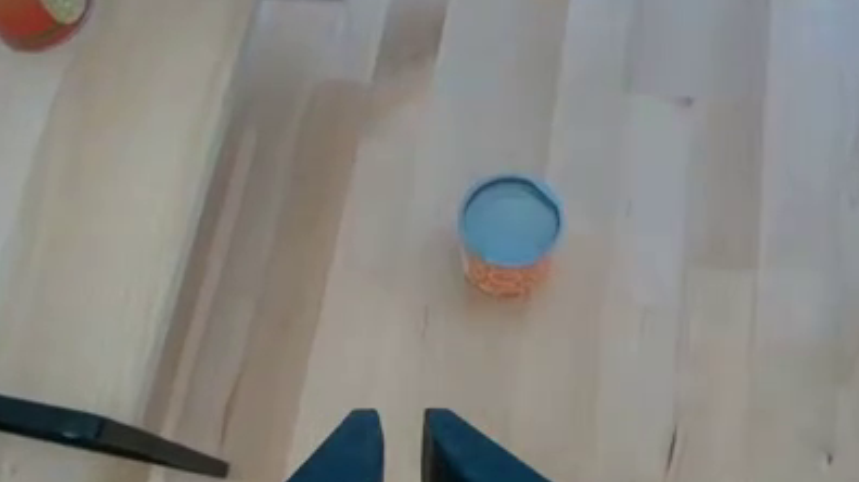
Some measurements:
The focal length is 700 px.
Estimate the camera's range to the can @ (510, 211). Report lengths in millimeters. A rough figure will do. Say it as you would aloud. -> four hundred forty-eight millimetres
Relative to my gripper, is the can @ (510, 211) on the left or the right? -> right
